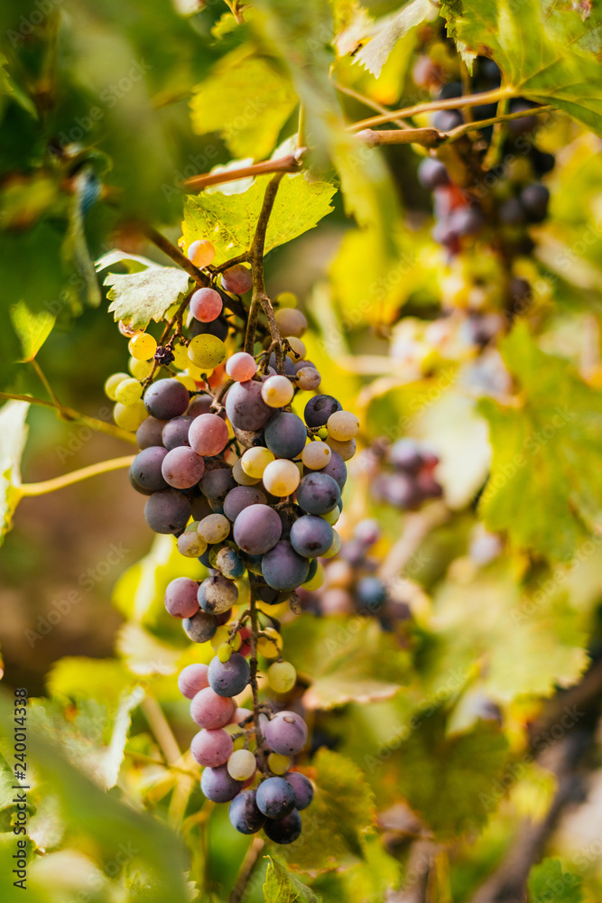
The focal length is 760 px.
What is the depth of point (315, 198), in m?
0.265
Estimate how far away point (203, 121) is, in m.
0.305
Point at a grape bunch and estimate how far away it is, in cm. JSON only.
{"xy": [236, 524], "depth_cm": 24.2}
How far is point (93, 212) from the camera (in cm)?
22.3
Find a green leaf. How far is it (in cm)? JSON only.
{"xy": [247, 209], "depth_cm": 26.5}
